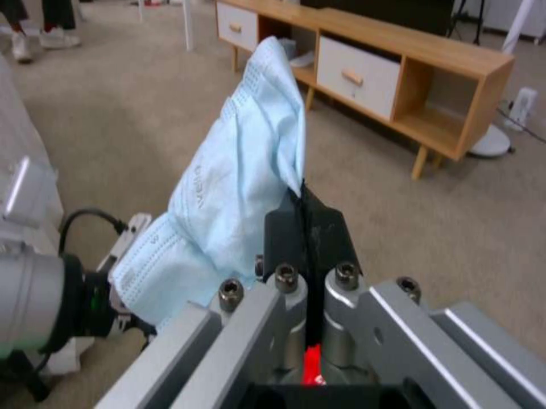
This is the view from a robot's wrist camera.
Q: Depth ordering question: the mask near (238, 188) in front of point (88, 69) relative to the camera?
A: Yes.
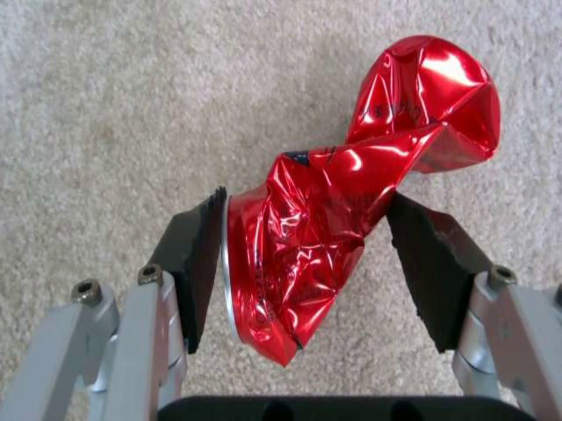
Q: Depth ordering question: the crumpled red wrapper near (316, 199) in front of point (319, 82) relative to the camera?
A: Yes.
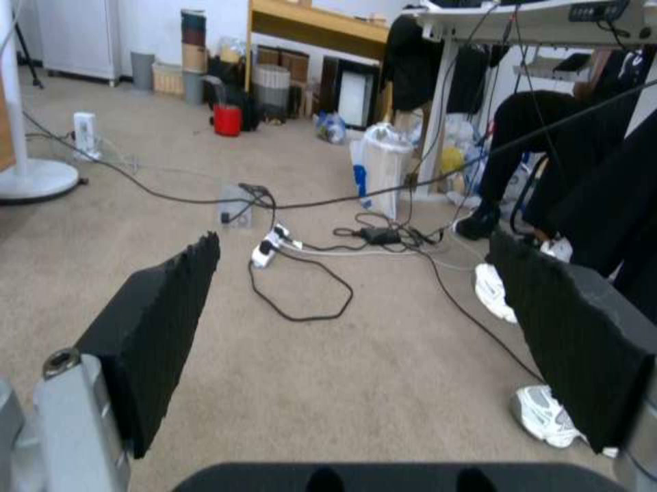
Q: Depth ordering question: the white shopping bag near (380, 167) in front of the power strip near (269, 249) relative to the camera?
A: No.
